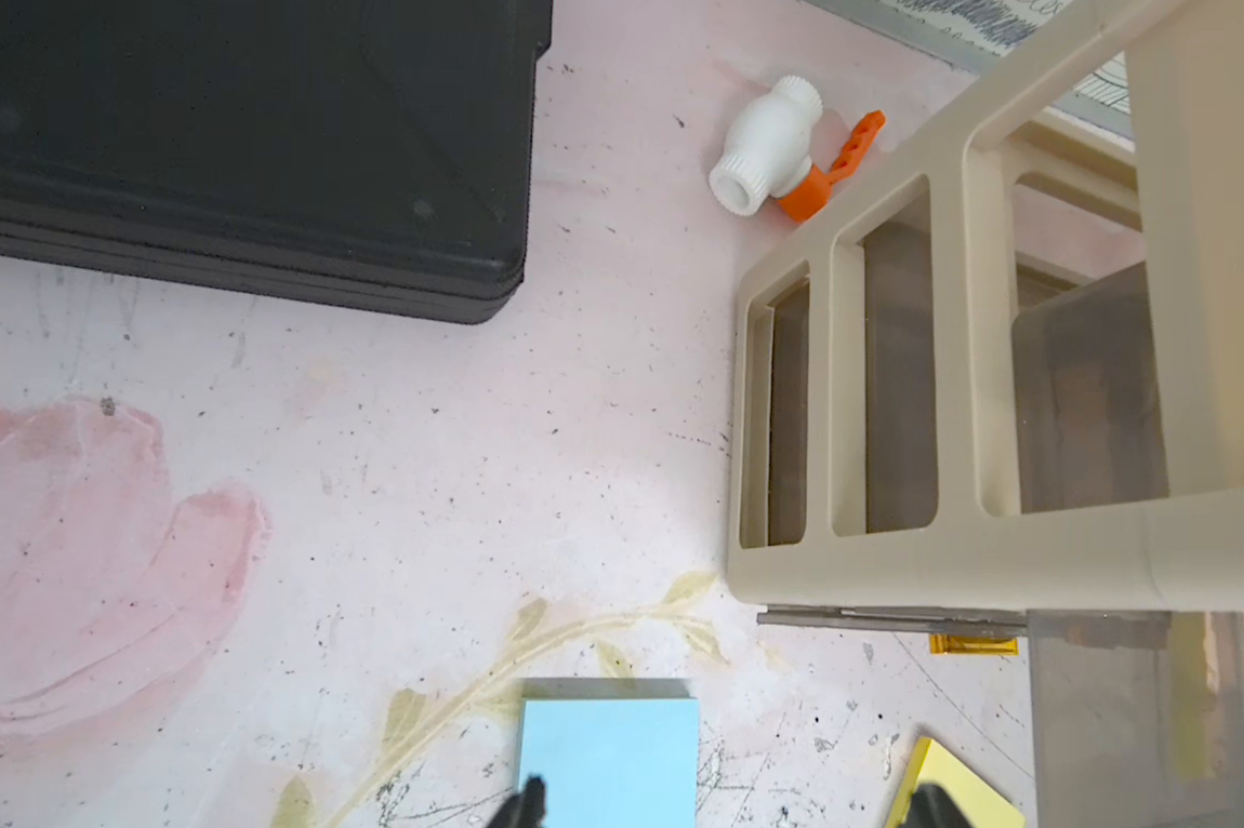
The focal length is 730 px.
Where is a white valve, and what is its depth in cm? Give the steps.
Pixel: (765, 164)
Endpoints: (732, 212), (810, 83)
Size in the image = √((810 − 732)² + (212 − 83)²) = 151 px
True size ≈ 7.5 cm
Depth = focal length × true size ÷ size in the image = 730 × 7.5 ÷ 151 = 36.3 cm
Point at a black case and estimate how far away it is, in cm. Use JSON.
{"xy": [230, 97], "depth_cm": 23.4}
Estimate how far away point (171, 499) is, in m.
0.260
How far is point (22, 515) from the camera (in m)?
0.241
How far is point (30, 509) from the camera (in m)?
0.242
